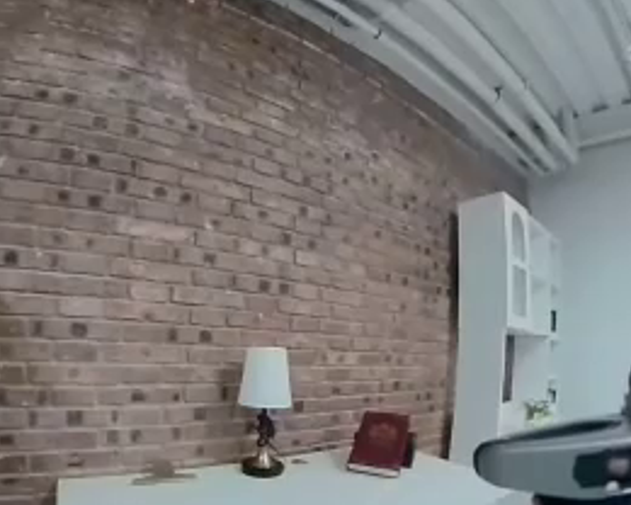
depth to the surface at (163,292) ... 97.6 centimetres
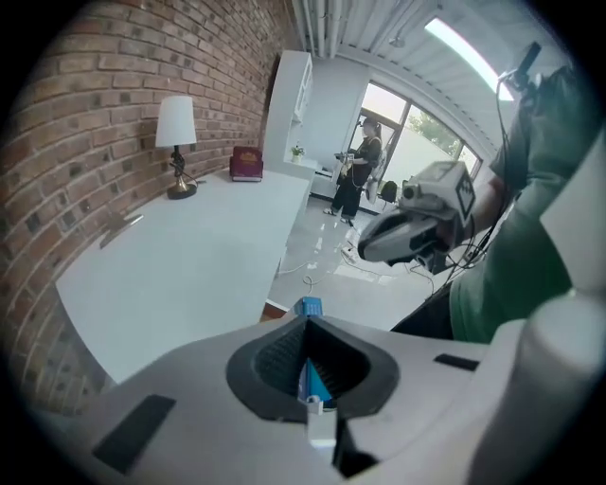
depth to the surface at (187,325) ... 18.3 centimetres
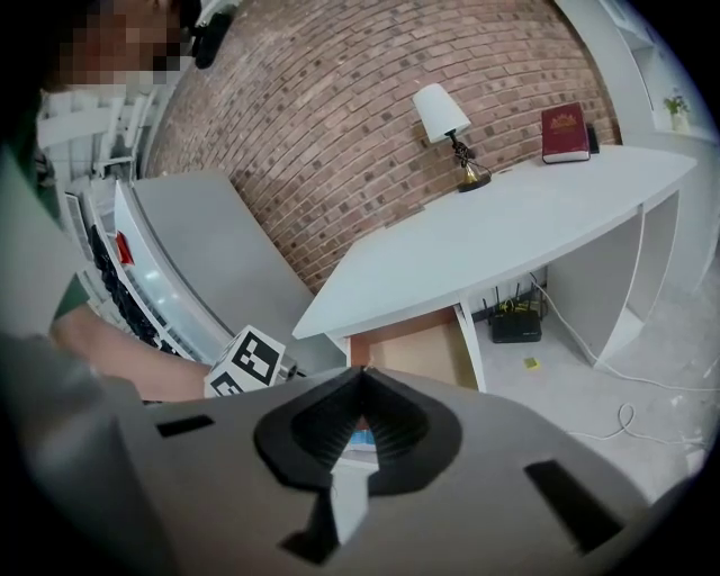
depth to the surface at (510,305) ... 76.8 centimetres
